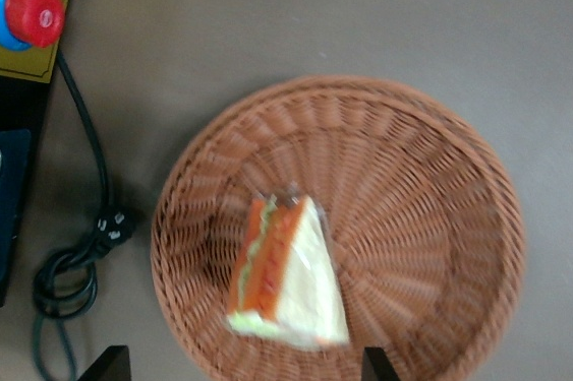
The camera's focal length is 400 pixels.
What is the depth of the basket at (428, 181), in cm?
31.6
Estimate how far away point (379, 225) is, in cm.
34.5
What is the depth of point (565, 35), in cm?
30.5
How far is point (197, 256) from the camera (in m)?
0.361
